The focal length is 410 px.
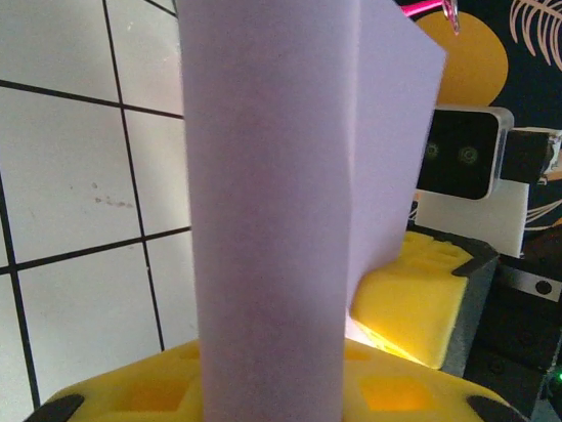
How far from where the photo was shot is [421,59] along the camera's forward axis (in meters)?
0.132

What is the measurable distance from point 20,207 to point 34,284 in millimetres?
43

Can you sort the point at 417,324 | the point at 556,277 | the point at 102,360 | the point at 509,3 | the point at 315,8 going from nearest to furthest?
1. the point at 315,8
2. the point at 417,324
3. the point at 556,277
4. the point at 102,360
5. the point at 509,3

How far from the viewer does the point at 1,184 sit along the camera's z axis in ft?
0.678

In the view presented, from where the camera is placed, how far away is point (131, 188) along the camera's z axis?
294 millimetres

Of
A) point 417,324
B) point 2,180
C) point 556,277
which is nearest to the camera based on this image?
point 417,324

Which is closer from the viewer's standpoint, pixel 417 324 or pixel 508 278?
pixel 417 324

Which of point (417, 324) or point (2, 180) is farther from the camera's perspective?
point (2, 180)

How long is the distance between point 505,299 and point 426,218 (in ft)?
0.170

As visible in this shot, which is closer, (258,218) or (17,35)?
(258,218)

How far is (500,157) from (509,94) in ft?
1.643

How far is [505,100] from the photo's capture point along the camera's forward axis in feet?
1.991

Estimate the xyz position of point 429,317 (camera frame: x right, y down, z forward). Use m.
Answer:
(0.050, 0.036, 0.138)

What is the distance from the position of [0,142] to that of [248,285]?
0.223 meters

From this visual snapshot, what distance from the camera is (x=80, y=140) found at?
257 mm

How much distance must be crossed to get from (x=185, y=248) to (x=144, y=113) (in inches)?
4.58

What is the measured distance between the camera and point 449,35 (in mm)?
624

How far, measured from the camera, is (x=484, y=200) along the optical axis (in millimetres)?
200

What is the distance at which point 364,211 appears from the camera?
13.0cm

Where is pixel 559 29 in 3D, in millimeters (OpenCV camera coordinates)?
(394, -258, 577)

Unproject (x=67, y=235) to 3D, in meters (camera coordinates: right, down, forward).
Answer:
(-0.129, 0.014, 0.239)

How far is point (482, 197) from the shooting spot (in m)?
0.193

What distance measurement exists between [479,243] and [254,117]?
16.6 centimetres
